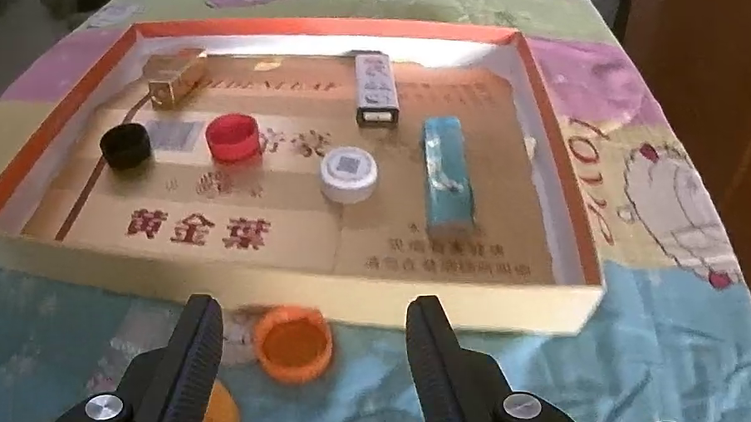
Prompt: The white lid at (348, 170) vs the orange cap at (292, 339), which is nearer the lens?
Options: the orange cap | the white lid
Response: the orange cap

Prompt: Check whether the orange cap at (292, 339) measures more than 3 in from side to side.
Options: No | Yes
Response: No

